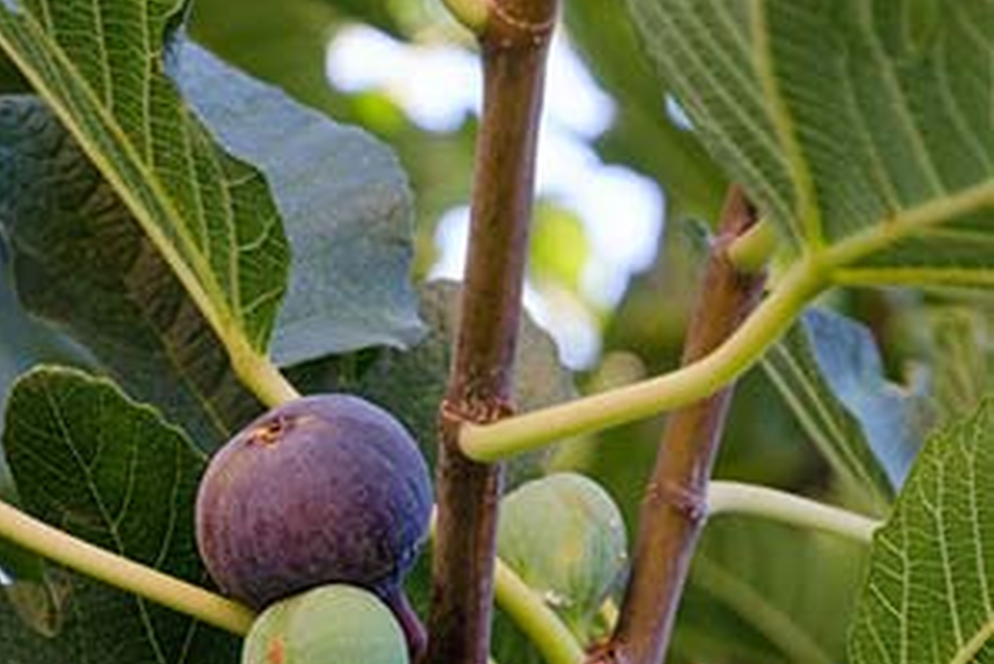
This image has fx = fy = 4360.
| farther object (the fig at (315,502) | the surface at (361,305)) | the surface at (361,305) |
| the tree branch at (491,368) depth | 830 mm |
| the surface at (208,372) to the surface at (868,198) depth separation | 206 mm |
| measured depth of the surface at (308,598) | 826 mm |
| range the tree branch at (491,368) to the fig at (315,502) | 43 mm |
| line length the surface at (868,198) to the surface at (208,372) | 244 mm |
